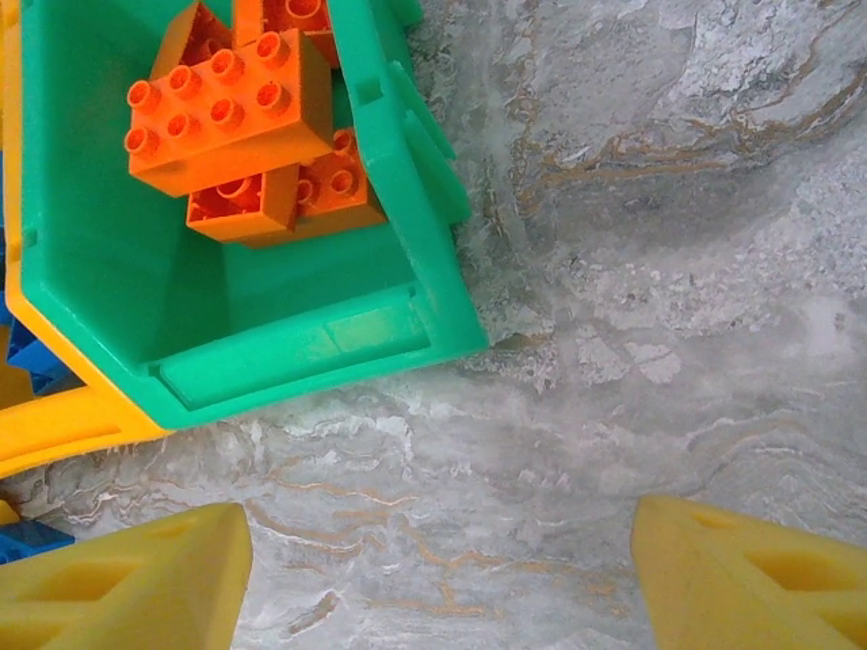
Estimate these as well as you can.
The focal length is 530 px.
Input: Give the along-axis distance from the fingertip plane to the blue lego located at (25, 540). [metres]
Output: 0.095 m
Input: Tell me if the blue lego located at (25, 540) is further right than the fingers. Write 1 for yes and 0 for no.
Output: 0
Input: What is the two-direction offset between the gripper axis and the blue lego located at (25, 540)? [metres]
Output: 0.177 m to the left and 0.107 m down
